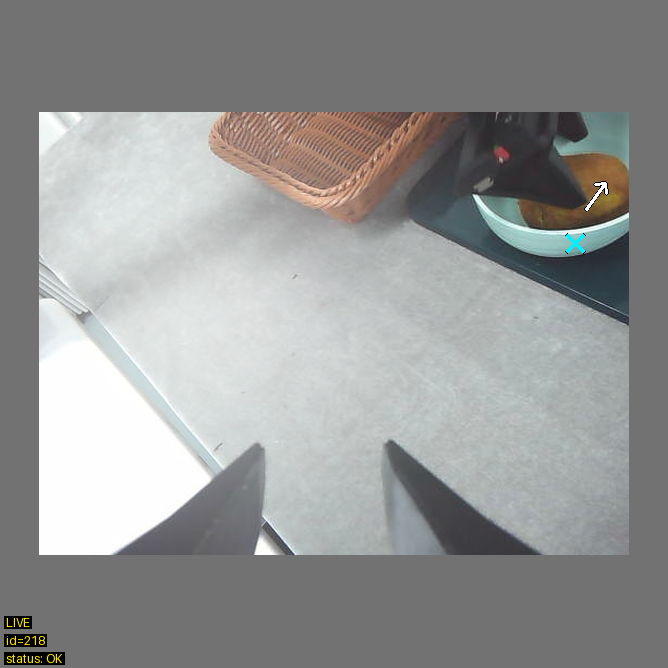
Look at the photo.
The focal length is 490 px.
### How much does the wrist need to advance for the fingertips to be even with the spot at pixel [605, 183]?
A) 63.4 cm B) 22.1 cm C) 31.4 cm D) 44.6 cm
B)

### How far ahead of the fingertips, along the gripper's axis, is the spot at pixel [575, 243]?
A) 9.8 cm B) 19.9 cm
B)

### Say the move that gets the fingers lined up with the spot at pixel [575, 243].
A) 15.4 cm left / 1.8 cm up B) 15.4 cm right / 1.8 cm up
B)

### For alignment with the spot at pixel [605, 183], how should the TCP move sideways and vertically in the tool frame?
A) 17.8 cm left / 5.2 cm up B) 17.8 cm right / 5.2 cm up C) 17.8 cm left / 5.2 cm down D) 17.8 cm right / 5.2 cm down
B)

